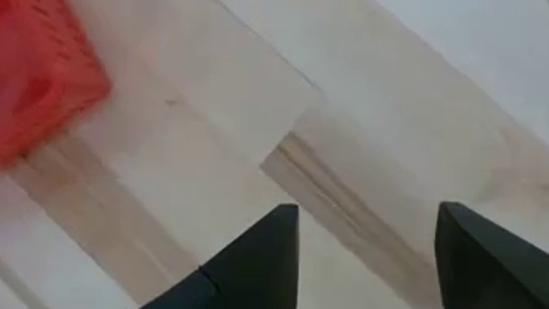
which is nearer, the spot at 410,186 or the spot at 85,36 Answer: spot at 410,186
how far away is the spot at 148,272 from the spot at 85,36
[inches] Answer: 4.5
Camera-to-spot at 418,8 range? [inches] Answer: 8.4
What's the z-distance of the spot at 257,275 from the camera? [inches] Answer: 2.9
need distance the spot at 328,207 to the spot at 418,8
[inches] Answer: 3.6
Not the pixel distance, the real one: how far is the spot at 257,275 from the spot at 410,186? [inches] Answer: 6.2
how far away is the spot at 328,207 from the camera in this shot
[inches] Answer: 9.0
